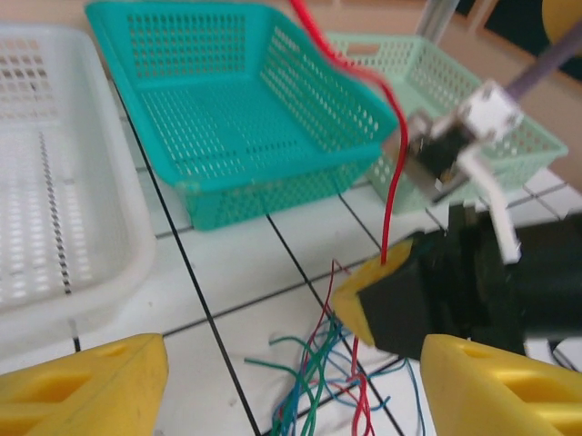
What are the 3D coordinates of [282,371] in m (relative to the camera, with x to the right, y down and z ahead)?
(-0.006, 0.122, 0.290)

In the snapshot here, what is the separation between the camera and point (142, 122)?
0.30 meters

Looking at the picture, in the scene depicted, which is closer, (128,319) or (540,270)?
(540,270)

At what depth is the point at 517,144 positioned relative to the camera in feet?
1.71

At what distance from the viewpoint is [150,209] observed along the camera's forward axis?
373 millimetres

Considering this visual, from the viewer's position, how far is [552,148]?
479 millimetres

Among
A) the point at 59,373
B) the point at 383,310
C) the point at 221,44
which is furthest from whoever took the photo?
the point at 221,44

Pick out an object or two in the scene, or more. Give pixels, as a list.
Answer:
- cables (309, 400)
- red cable (400, 156)

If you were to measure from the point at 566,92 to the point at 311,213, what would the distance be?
511 mm

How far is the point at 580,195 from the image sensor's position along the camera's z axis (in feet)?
1.82

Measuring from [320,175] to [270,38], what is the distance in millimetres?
296

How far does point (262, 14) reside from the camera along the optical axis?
20.83 inches

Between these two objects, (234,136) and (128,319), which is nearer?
(128,319)

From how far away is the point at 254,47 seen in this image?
55.5cm

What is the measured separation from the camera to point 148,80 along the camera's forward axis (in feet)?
1.67

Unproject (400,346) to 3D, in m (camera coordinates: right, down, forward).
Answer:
(0.059, 0.067, 0.190)

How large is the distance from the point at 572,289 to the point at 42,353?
0.33m

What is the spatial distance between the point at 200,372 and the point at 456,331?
0.630 ft
